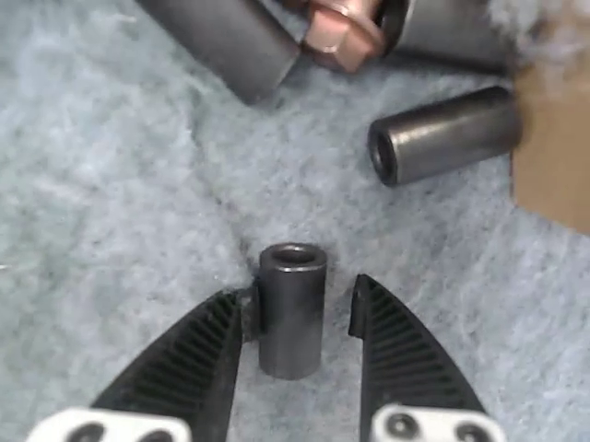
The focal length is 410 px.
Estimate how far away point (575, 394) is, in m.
0.166
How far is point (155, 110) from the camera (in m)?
0.103
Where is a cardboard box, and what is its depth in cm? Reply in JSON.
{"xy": [551, 158], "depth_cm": 10.9}
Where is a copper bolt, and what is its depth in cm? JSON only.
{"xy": [343, 37], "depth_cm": 9.6}
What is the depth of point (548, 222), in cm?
13.9
